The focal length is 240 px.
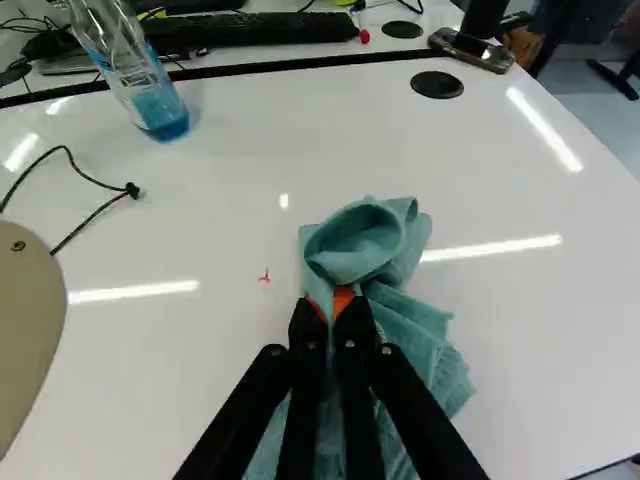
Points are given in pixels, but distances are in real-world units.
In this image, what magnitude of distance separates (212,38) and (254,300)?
0.538 meters

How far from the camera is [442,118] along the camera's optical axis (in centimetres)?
36.4

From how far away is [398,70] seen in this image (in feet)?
1.429

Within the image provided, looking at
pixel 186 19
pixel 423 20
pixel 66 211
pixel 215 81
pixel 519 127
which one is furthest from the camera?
pixel 423 20

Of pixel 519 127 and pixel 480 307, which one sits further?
pixel 519 127

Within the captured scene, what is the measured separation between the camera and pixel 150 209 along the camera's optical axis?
0.277 meters

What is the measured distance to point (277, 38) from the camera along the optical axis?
0.471m

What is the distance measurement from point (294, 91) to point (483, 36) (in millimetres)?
429

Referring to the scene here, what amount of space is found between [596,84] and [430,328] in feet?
10.407

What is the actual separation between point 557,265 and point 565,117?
0.293 meters

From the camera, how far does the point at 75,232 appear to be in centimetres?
26.0

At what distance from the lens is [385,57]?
468 millimetres

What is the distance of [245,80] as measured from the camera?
16.46 inches

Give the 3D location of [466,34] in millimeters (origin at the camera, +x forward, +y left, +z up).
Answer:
(495, -290, 454)

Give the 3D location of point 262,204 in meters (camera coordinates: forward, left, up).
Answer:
(0.281, 0.079, 0.052)

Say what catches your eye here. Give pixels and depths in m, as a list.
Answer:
- towel (425, 345): 0.147 m

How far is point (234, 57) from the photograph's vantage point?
45.6cm

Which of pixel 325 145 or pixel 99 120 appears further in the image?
pixel 99 120
